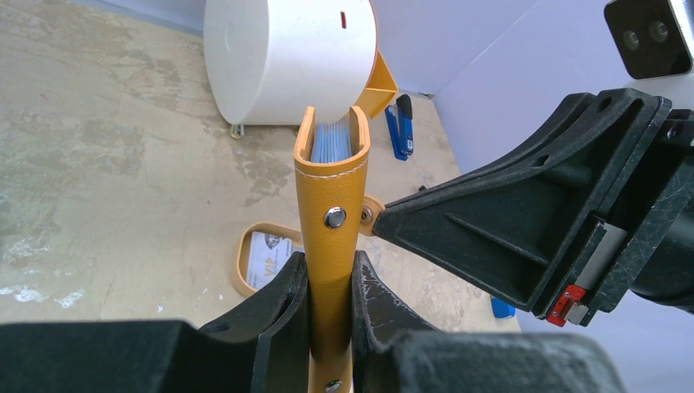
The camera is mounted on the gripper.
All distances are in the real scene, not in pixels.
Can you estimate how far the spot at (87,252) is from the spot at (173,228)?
Approximately 97 millimetres
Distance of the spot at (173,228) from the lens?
Approximately 465 millimetres
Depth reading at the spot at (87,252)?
Approximately 401 millimetres
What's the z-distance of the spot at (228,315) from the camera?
Approximately 80 millimetres
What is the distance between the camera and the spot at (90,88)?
Approximately 486 millimetres
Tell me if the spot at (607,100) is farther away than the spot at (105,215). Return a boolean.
False
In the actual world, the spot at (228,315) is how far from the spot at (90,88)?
Approximately 559 millimetres
